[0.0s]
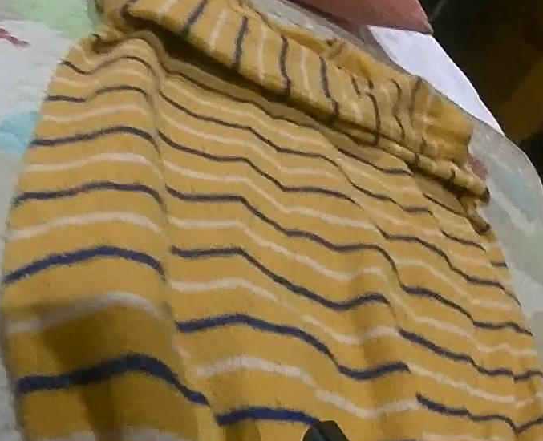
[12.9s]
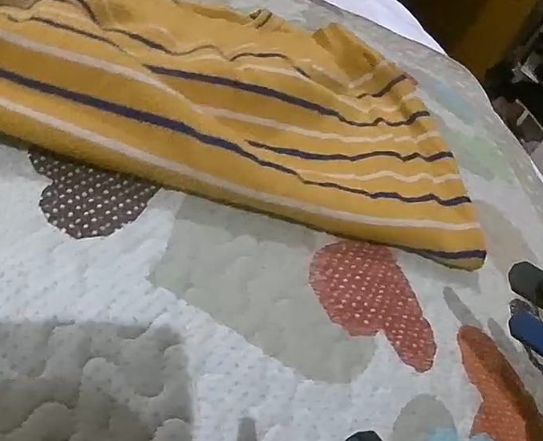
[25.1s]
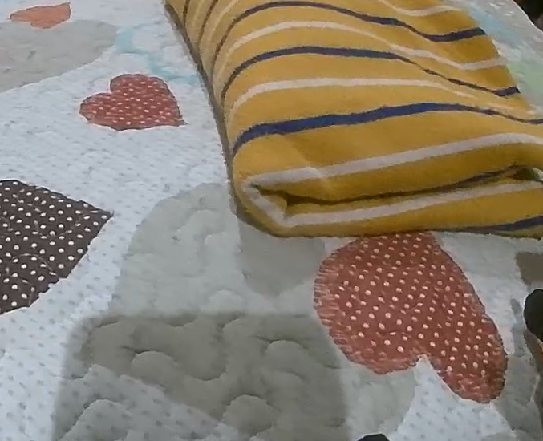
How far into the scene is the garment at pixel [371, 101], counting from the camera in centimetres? The z-distance from the camera to the garment at pixel [371, 101] is 21.5 centimeters.
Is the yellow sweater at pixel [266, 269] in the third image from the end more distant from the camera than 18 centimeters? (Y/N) Y
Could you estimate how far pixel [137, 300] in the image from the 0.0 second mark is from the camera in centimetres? From the lens, pixel [137, 300] in the image from the 0.0 second mark is about 14.6 centimeters away.
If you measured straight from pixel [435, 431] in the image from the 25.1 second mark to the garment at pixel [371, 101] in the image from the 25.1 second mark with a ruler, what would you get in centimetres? The 3D distance between pixel [435, 431] in the image from the 25.1 second mark and the garment at pixel [371, 101] in the image from the 25.1 second mark comes to 13.8 centimeters.
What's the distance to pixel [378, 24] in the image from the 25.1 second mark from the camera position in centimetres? The scene depth at pixel [378, 24] in the image from the 25.1 second mark is 26.9 centimeters.
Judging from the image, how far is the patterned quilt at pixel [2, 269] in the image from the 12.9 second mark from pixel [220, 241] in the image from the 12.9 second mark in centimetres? The real-world distance between the patterned quilt at pixel [2, 269] in the image from the 12.9 second mark and pixel [220, 241] in the image from the 12.9 second mark is approximately 11.1 centimeters.
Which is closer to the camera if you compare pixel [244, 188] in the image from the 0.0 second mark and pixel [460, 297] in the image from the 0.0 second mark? Looking at pixel [244, 188] in the image from the 0.0 second mark and pixel [460, 297] in the image from the 0.0 second mark, the camera sits closer to pixel [244, 188] in the image from the 0.0 second mark.
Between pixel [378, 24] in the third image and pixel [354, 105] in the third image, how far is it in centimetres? Pixel [354, 105] in the third image and pixel [378, 24] in the third image sit about 9.1 centimeters from each other.
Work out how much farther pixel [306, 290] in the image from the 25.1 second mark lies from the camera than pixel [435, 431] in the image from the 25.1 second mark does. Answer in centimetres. The offset in depth of pixel [306, 290] in the image from the 25.1 second mark relative to pixel [435, 431] in the image from the 25.1 second mark is 3.3 centimeters.
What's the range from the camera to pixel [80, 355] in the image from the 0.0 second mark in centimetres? The scene depth at pixel [80, 355] in the image from the 0.0 second mark is 13.5 centimeters.
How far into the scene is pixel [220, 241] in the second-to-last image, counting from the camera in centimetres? The z-distance from the camera to pixel [220, 241] in the second-to-last image is 25.0 centimeters.
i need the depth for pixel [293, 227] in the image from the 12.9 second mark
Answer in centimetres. Pixel [293, 227] in the image from the 12.9 second mark has a depth from the camera of 28.6 centimeters.
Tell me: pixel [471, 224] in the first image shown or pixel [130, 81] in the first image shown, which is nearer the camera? Depth-wise, of pixel [471, 224] in the first image shown and pixel [130, 81] in the first image shown, the nearer is pixel [130, 81] in the first image shown.
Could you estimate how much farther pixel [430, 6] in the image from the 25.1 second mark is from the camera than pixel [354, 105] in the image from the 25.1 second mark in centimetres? Along the depth axis, pixel [430, 6] in the image from the 25.1 second mark lies beyond pixel [354, 105] in the image from the 25.1 second mark by 8.5 centimeters.
